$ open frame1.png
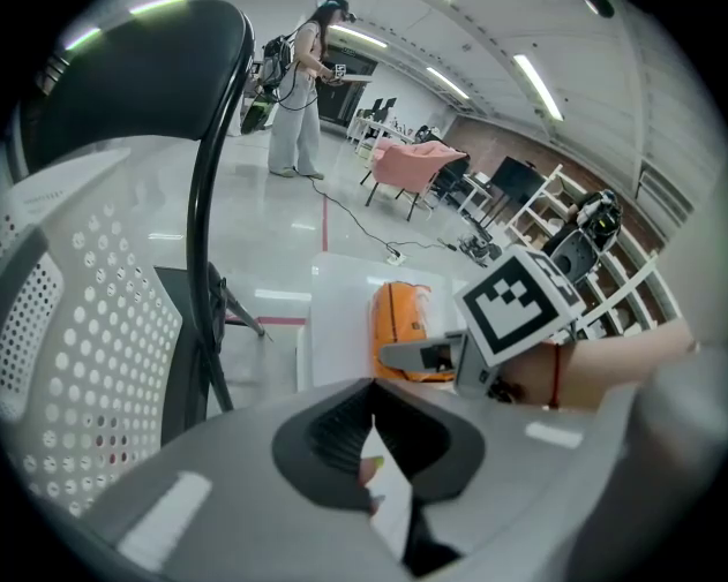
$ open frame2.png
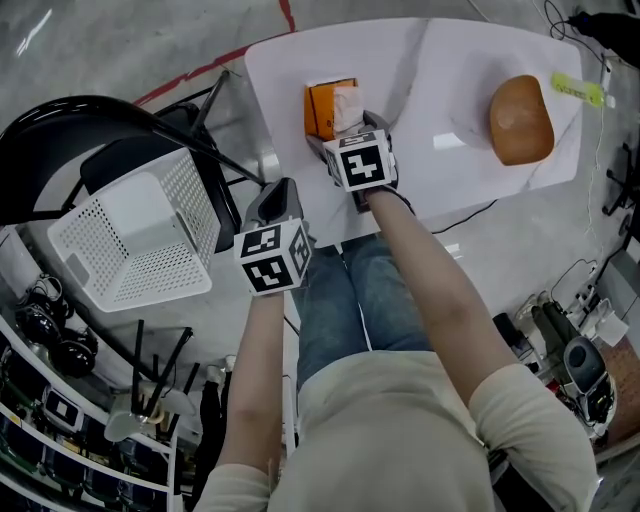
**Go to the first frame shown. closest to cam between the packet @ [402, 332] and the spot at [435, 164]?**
packet @ [402, 332]

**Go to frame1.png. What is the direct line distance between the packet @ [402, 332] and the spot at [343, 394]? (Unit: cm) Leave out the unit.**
14.3

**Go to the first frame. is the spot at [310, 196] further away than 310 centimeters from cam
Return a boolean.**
false

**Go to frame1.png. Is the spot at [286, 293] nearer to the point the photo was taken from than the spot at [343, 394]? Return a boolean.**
false

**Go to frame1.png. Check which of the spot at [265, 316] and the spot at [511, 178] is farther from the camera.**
spot at [511, 178]

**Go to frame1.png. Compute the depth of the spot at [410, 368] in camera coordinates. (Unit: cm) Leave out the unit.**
17.8

